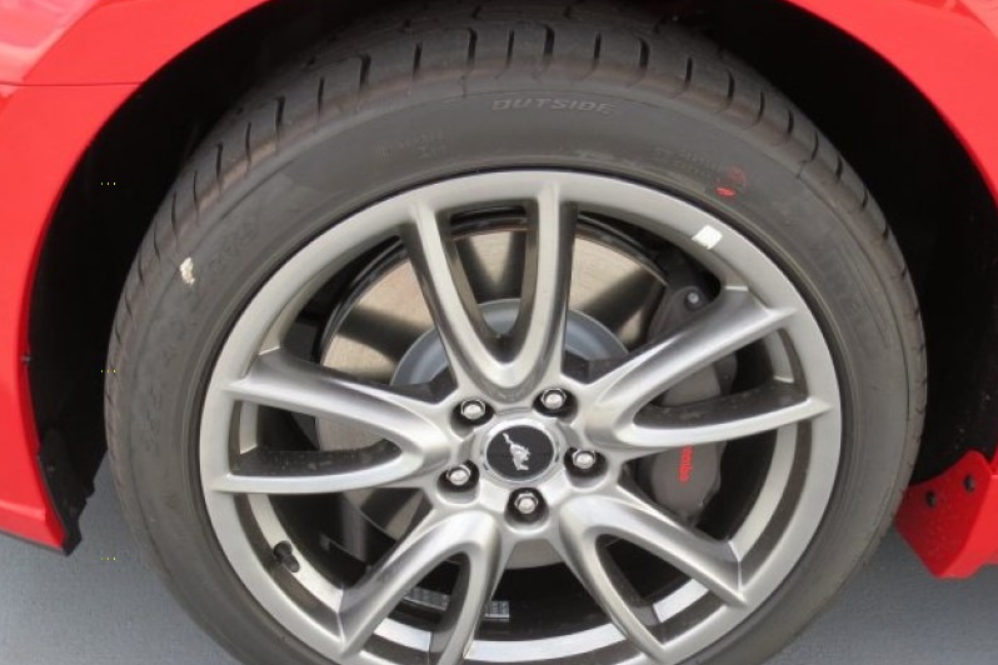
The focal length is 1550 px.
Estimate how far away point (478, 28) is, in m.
1.168
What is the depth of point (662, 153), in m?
1.172
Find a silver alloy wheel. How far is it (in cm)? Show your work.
Pixel: (515, 411)
Opposite edges: (204, 494), (839, 406)
Apparent size = √((839 - 204)² + (494 - 406)²) = 641 px
Actual size ≈ 53.7 cm
Depth = focal length × actual size / apparent size = 1550 × 53.7 / 641 = 129.9 cm
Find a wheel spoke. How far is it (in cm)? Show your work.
Pixel: (342, 406)
Opposite edges: (226, 391), (447, 440)
Apparent size = √((447 - 226)² + (440 - 391)²) = 226 px
Actual size ≈ 18.5 cm
Depth = focal length × actual size / apparent size = 1550 × 18.5 / 226 = 126.9 cm
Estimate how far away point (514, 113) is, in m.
1.158
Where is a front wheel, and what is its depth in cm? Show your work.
Pixel: (512, 375)
Opposite edges: (109, 426), (916, 324)
Apparent size = √((916 - 109)² + (426 - 324)²) = 813 px
Actual size ≈ 67.2 cm
Depth = focal length × actual size / apparent size = 1550 × 67.2 / 813 = 128.1 cm
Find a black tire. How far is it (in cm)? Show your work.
Pixel: (503, 124)
Opposite edges: (113, 335), (894, 245)
Apparent size = √((894 - 113)² + (335 - 245)²) = 786 px
Actual size ≈ 60.4 cm
Depth = focal length × actual size / apparent size = 1550 × 60.4 / 786 = 119.1 cm
